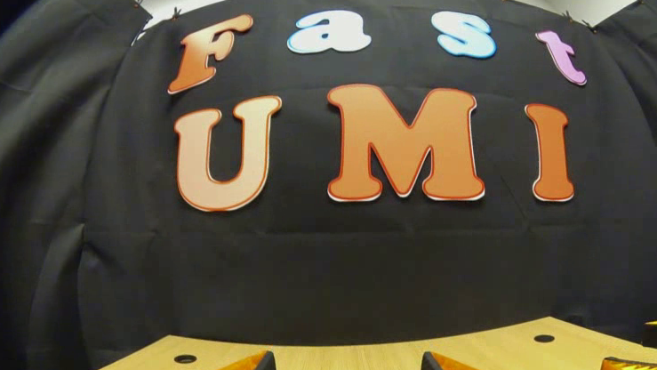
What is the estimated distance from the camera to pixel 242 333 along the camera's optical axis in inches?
24.35

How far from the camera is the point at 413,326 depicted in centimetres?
59.6

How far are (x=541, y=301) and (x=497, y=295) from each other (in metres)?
0.171

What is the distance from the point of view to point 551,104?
600 millimetres

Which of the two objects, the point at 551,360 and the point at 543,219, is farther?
the point at 543,219

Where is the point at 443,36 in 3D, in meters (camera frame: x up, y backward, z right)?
(0.515, -0.687, 0.320)

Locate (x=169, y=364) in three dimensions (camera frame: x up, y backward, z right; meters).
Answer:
(-0.441, -0.452, -0.381)

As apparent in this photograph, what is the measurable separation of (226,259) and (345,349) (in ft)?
1.265

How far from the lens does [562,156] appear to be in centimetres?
57.2

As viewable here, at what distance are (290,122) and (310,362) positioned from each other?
63.9 cm

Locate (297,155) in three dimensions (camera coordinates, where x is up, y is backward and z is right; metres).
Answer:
(0.081, -0.669, -0.073)

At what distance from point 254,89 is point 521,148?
2.353 feet

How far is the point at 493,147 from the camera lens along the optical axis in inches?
25.08

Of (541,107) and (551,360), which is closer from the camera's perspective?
(551,360)

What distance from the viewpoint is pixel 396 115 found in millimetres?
661

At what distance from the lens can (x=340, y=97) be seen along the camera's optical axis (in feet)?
2.218

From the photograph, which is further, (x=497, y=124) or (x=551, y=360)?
(x=497, y=124)

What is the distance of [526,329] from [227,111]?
3.379 ft

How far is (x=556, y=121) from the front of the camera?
57.9 centimetres

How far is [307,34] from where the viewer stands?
72.4 centimetres

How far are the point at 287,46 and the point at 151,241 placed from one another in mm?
713
